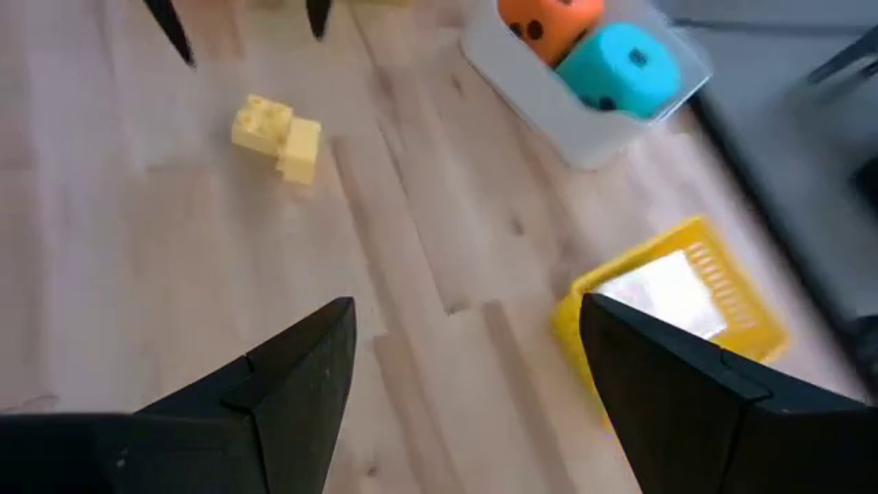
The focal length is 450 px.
[INFO] the pale yellow block at [264, 118] horizontal side vs hand: Left.
[INFO] Own-frame vertical end effector shift toward the pale yellow block at [264, 118]: Up.
[INFO] fingertip move to the yellow tray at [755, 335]: Right: 9.0 in, down: 5.0 in, forward: 7.6 in.
[INFO] claw tip to the orange die at [550, 22] distance: 13.0 in.
[INFO] the teal die at [620, 70] horizontal side vs hand: Right.
[INFO] remaining stroke from the jaw tips to the teal die at [620, 70]: 10.7 in.
[INFO] forward reach from the jaw tips to the pale yellow block at [264, 118]: 8.6 in.
